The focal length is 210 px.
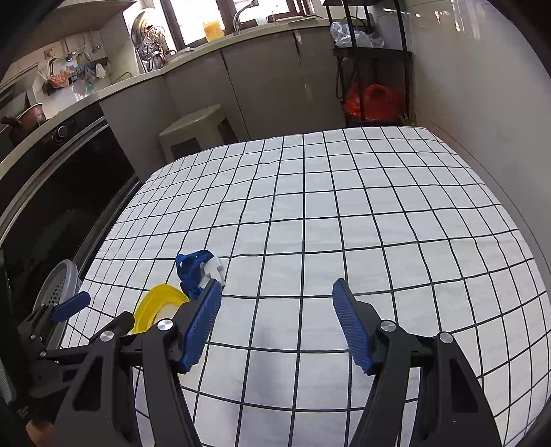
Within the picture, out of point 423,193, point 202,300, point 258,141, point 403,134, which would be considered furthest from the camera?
point 258,141

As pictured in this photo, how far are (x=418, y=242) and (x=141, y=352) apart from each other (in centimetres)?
23.0

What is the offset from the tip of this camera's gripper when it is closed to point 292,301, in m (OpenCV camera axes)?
(0.012, 0.020, 0.044)

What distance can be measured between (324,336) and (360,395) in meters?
0.056

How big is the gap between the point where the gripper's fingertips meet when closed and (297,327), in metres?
0.048

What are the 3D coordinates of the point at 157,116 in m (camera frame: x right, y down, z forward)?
(-0.587, -0.581, 0.798)

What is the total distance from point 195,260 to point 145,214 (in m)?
0.221

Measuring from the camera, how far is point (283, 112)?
0.947m

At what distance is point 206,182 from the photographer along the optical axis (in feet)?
1.148

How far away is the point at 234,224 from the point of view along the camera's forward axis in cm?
25.6

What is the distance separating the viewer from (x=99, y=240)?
0.538 meters

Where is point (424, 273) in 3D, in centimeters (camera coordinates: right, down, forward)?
(13.3, 3.5, 15.5)

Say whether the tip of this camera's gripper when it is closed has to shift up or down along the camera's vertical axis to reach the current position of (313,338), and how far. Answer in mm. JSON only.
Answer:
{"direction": "down", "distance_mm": 43}

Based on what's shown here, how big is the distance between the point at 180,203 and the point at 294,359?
0.979ft

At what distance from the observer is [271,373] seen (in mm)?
135

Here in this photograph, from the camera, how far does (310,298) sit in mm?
171

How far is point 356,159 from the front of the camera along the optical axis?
298 mm

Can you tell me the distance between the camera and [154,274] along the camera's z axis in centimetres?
23.2

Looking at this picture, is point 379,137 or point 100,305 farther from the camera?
point 379,137

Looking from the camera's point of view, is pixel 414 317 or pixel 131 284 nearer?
pixel 414 317

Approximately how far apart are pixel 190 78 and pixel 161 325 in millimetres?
1201

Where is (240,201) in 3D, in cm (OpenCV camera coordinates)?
(-5.0, -4.6, 28.5)

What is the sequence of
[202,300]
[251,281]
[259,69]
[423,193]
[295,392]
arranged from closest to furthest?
1. [202,300]
2. [295,392]
3. [251,281]
4. [423,193]
5. [259,69]

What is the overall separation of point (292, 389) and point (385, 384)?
0.106 metres

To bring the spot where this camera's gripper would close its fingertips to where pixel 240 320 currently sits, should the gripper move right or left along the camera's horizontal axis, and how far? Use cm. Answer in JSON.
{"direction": "left", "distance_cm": 3.3}

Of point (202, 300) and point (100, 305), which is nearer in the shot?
point (202, 300)

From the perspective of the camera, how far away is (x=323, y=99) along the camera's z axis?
86.5 centimetres
